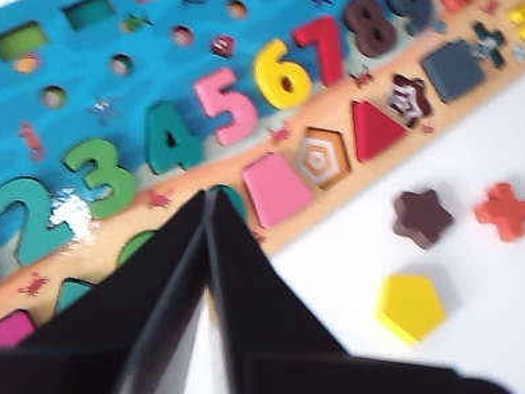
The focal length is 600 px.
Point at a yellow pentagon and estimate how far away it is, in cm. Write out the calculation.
Position in the image: (410, 310)
Opposite edges: (387, 326), (432, 282)
Size in the image = √((432 - 387)² + (326 - 282)²) = 63 px
Physical size ≈ 3.5 cm
Depth = focal length × physical size / size in the image = 600 × 3.5 / 63 = 33.3 cm
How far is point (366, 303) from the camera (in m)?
0.332
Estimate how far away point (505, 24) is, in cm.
43.1
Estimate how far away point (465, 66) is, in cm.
39.6
